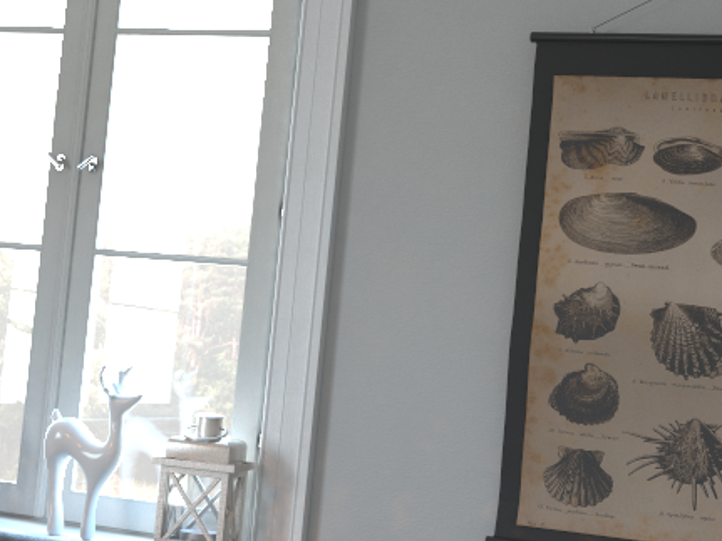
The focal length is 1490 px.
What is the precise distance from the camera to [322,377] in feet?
11.3

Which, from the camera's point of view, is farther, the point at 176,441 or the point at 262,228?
the point at 262,228

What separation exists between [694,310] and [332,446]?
87 cm

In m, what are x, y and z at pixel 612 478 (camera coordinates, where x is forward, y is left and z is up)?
(3.19, -0.53, -0.44)

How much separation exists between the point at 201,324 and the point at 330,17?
793 millimetres

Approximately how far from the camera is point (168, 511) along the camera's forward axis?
334cm

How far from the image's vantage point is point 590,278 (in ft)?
10.6

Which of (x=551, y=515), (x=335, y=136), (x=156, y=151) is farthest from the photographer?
(x=156, y=151)

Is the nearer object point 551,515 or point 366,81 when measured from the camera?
point 551,515

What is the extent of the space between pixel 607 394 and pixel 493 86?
738mm

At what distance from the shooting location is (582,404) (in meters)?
3.21

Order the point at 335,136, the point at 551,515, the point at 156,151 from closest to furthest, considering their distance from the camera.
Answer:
1. the point at 551,515
2. the point at 335,136
3. the point at 156,151

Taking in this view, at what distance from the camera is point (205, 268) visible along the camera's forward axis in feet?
11.8

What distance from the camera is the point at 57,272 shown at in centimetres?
370

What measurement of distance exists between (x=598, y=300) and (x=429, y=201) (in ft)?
1.48

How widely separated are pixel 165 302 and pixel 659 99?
4.15 ft

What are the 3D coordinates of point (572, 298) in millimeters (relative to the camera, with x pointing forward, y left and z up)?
(3239, -455, -62)

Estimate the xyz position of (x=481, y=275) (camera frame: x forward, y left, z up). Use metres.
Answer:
(3.34, -0.27, -0.01)

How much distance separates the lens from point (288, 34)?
357 cm

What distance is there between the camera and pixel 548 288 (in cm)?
326

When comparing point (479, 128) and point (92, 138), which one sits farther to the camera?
point (92, 138)

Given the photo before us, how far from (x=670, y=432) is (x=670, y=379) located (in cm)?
11

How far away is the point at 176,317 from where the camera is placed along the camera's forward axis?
142 inches
